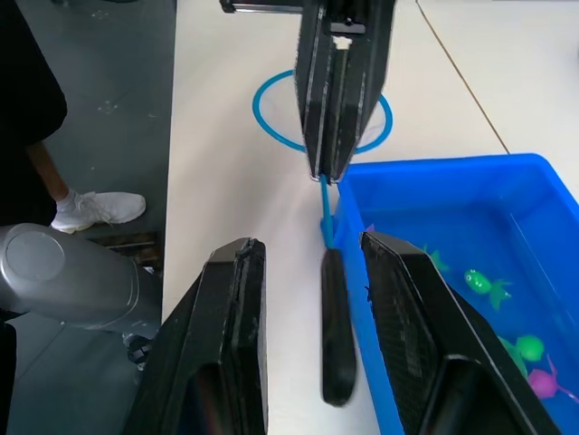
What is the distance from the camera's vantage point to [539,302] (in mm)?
296

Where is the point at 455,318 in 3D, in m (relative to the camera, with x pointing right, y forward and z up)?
(0.030, 0.062, -0.018)

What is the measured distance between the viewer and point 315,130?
0.394 feet

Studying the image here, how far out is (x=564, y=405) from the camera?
250 mm

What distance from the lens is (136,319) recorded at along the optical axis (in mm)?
486

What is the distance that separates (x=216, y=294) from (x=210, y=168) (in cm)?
31.8

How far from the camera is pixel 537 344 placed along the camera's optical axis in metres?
0.264

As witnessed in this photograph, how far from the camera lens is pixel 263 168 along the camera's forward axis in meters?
0.375

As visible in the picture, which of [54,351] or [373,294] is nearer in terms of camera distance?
[373,294]

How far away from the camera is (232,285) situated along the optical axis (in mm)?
70

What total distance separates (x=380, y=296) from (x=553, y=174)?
298 mm

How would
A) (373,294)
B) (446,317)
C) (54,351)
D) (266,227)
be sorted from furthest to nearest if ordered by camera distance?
(54,351) → (266,227) → (373,294) → (446,317)

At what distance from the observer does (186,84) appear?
435 millimetres

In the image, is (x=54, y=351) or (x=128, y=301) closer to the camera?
(x=128, y=301)

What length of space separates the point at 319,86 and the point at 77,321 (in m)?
0.420

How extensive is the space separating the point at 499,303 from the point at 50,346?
3.253 feet

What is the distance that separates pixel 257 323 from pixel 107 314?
0.438 metres

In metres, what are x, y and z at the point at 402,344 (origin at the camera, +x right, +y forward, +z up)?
(0.023, 0.070, -0.026)

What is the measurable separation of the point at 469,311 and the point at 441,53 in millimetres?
558

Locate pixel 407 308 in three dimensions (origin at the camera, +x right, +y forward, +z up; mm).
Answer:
(23, 67, -18)

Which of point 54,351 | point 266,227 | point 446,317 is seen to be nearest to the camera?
point 446,317

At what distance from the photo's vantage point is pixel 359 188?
0.304m

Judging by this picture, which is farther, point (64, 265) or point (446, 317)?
point (64, 265)
